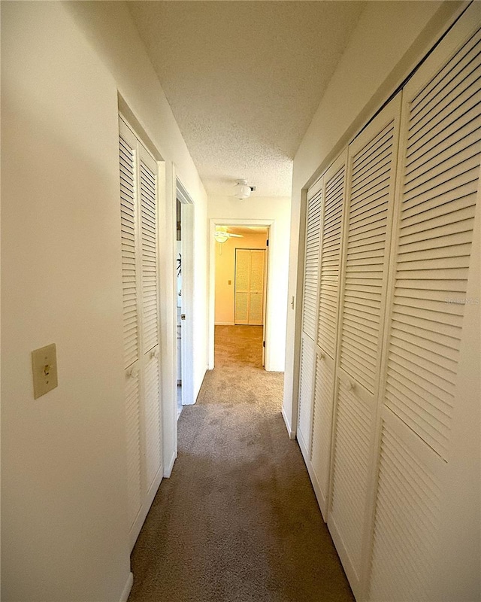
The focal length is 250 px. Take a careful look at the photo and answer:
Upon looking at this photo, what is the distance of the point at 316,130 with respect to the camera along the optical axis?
1574mm

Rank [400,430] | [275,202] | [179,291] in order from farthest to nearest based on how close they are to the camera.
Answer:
[275,202] > [179,291] > [400,430]

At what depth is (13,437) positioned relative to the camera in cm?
52

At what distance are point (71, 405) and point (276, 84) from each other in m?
1.74

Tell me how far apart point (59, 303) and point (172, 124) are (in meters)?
1.51

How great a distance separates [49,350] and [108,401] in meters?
0.38

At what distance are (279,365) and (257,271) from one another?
3.29 meters

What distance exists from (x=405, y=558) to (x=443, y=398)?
52 cm

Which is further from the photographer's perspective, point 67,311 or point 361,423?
point 361,423

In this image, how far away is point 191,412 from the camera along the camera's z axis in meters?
2.51

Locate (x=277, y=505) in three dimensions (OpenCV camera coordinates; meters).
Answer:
(0.23, 1.23, 1.51)

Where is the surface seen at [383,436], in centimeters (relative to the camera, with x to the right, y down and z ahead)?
(50, 48, 88)

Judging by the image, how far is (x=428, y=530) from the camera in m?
0.64

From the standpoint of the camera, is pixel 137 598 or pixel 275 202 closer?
pixel 137 598

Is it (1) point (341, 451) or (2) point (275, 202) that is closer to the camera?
(1) point (341, 451)

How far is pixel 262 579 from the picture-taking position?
3.74ft

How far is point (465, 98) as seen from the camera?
1.93 ft

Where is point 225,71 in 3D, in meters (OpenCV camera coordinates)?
(-0.08, -1.16, 1.27)

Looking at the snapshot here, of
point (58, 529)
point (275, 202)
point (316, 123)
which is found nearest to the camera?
point (58, 529)

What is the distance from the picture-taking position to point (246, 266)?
6.43 meters

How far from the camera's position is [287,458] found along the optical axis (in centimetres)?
191

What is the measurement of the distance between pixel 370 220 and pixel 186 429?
2168mm

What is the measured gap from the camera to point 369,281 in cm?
102
